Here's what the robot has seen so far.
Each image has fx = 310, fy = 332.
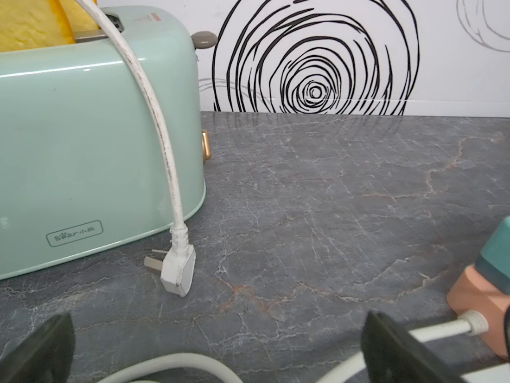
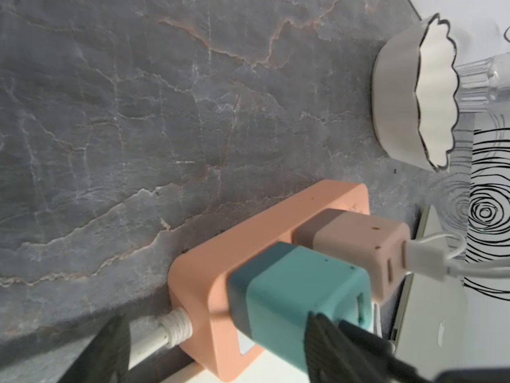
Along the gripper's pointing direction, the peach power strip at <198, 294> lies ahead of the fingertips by 3.2 centimetres.
